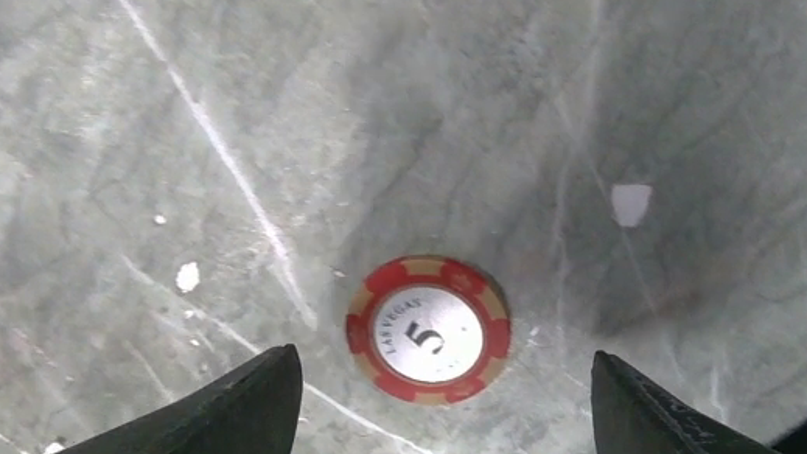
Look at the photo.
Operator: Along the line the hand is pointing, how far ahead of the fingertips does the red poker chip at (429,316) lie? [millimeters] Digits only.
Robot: 15
